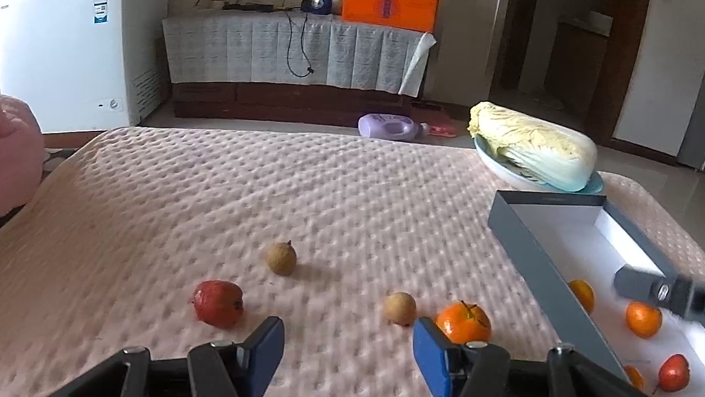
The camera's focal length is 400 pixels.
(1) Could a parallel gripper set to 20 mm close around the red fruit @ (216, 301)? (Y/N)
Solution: N
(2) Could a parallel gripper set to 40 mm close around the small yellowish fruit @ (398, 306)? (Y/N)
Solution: Y
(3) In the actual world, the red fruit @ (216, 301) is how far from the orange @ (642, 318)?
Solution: My estimate is 350 mm.
